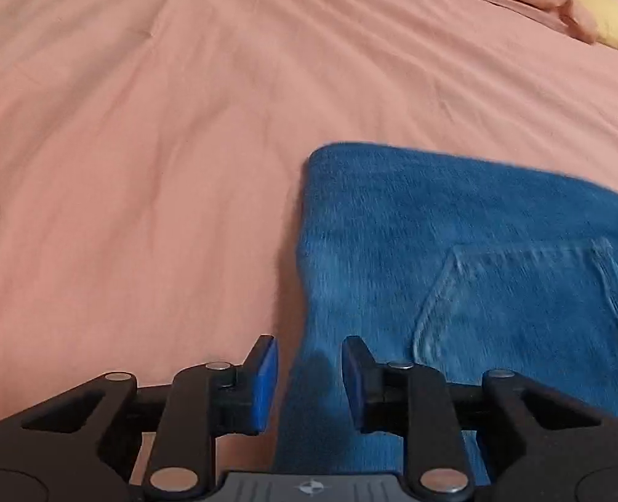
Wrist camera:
Work out how far the orange bed sheet @ <94, 133> is from point <199, 384>. Report lengths in inches.
9.2

I'd like the distance from the camera to the yellow cushion @ <604, 9>. Report lengths in inches.
21.6

Estimate how far from the lens the blue denim pants @ <505, 269> is. Report lengths in inches.
8.7

What's the distance from my viewpoint to point <199, 384> (inches)?
3.7

Depth of the orange bed sheet @ <94, 133> from the viewer (inches)?
10.5

Need depth of point <328, 21> from the camera. Report lengths in inches.
15.8

Say the depth of point <265, 187>. Report lengths in inches.
10.4

What is the distance between the camera and point <538, 19> (inches)?
21.0

